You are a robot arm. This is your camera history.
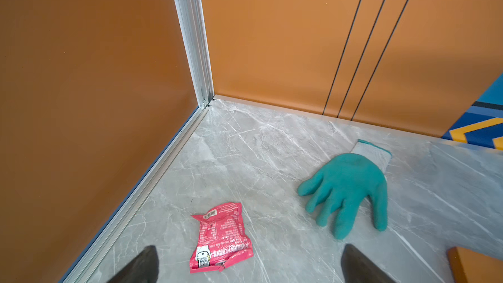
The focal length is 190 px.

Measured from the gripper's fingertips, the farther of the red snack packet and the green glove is the green glove.
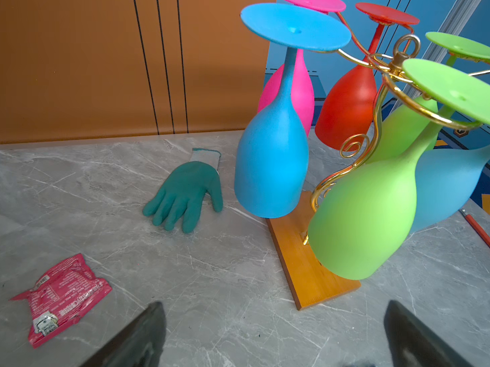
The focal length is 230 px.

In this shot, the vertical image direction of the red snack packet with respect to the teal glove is down.
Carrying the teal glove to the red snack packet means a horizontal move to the left in the frame.
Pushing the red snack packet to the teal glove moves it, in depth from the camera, farther
